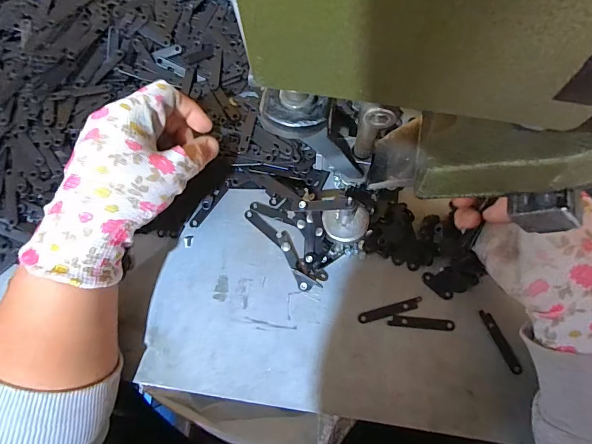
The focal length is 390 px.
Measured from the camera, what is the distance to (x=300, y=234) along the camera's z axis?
1.101 ft

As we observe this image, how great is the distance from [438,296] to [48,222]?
0.938 feet

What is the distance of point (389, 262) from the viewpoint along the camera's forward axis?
330mm

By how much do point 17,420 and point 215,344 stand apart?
0.12 metres

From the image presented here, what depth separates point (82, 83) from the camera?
37.5 centimetres

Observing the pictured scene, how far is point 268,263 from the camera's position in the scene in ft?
1.09

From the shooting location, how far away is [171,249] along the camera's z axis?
0.34 metres

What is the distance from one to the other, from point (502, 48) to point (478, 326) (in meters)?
0.28

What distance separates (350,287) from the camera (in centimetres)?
32.5

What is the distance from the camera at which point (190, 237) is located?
13.50 inches

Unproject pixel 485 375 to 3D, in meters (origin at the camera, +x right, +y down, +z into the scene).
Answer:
(0.150, 0.122, 0.296)

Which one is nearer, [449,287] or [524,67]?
[524,67]

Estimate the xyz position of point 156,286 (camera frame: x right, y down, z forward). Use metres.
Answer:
(-0.115, 0.054, 0.331)

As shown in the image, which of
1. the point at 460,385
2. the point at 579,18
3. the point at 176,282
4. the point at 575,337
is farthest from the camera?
the point at 176,282

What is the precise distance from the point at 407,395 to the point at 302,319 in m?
0.10

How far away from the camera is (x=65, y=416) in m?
0.26

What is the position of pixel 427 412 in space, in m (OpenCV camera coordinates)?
(0.100, 0.144, 0.286)

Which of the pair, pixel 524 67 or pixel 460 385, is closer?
pixel 524 67

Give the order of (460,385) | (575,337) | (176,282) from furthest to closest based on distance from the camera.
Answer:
(176,282) > (460,385) > (575,337)

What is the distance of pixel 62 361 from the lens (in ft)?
0.83

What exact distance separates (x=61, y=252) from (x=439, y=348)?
0.905 ft

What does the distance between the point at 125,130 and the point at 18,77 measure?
0.646ft

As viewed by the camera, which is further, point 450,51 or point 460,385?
point 460,385
